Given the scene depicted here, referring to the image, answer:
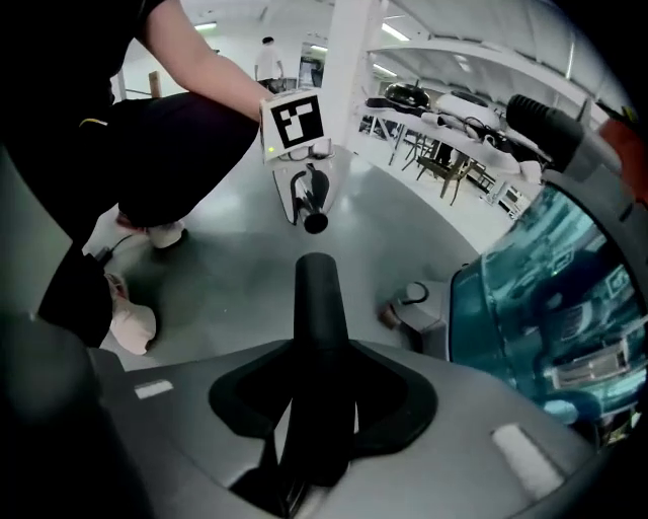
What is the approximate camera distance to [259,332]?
9.65 inches

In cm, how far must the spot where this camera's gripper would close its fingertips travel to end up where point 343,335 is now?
2.2

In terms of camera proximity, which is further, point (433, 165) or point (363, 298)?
point (433, 165)

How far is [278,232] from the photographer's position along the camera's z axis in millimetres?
386

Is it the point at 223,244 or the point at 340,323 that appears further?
the point at 223,244

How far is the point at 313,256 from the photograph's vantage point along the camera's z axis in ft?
0.42

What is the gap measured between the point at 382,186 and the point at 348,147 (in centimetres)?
64.1

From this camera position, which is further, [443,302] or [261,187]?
[261,187]

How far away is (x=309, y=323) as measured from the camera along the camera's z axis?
3.98 inches

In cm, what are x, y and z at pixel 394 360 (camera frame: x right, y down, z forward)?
(3.7, 5.1, 6.8)

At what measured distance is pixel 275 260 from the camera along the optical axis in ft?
1.10

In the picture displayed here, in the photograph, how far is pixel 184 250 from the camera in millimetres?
322

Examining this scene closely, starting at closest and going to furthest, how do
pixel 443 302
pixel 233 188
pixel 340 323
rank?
pixel 340 323, pixel 443 302, pixel 233 188

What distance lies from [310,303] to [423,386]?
0.08 m

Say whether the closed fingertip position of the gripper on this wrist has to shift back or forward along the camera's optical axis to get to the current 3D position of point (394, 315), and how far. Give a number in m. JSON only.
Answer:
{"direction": "forward", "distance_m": 0.138}

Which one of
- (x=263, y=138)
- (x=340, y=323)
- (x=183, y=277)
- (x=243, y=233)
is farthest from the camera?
(x=243, y=233)

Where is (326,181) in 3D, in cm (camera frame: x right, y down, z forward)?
(0.4, -13.1, 23.2)

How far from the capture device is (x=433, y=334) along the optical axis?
0.619 ft

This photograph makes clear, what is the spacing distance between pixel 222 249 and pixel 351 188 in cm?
50.7

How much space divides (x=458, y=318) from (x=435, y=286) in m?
0.06

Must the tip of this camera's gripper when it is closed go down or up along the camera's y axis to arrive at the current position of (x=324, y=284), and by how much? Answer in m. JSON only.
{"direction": "up", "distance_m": 0.036}

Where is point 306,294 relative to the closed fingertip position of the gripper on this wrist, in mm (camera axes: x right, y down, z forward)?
(-6, -29, 5)

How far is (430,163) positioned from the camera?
1.13m

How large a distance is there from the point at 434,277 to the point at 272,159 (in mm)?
444

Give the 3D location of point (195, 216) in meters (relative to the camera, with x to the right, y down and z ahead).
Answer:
(-0.412, -0.148, 0.398)

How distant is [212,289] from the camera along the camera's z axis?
0.28 meters

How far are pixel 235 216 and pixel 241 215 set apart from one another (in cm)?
1.9
